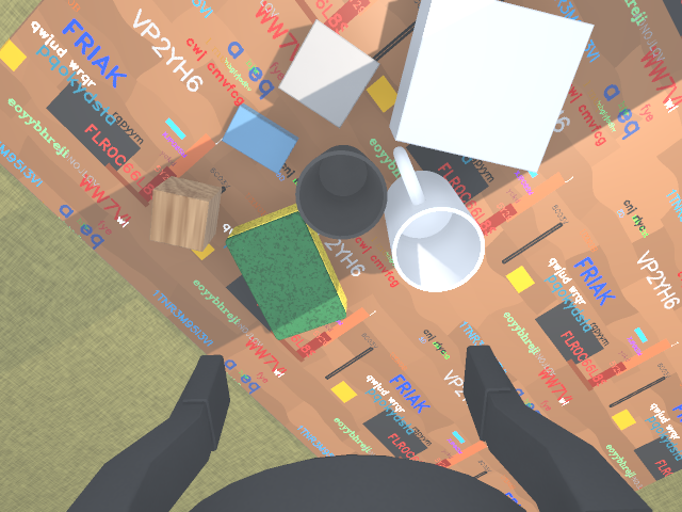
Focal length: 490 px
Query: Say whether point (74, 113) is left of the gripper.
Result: Yep
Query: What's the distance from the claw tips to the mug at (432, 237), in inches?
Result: ~12.0 inches
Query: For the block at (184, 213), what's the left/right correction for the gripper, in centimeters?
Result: Left 12.9 centimeters
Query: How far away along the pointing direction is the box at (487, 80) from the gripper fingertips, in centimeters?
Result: ~22.6 centimeters
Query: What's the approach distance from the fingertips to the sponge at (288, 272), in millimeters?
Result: ~263 millimeters
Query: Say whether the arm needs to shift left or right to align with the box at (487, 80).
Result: Right
